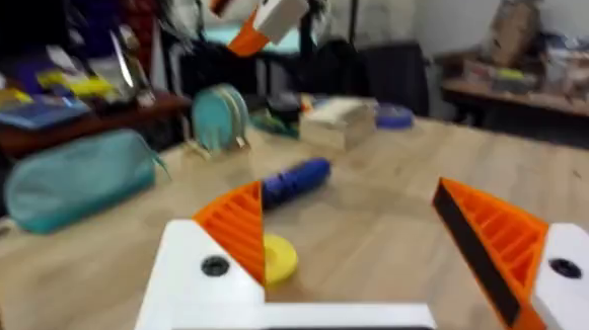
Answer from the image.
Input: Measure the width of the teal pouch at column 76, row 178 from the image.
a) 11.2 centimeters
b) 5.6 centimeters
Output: a
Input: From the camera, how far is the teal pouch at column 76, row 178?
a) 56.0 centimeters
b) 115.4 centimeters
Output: a
